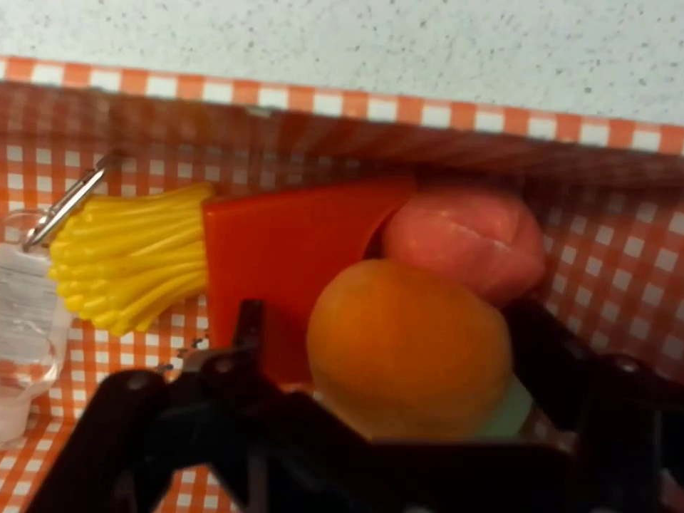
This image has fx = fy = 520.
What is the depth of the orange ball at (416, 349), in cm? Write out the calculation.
Real size ≈ 5.6 cm
Edge pixels: (306, 349), (511, 349)
Apparent size = 511 − 306 = 205 px
Distance = focal length × real size / apparent size = 520 × 5.6 / 205 = 14.2 cm
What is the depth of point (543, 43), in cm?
18.9
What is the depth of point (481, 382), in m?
0.133
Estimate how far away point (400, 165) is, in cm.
17.7
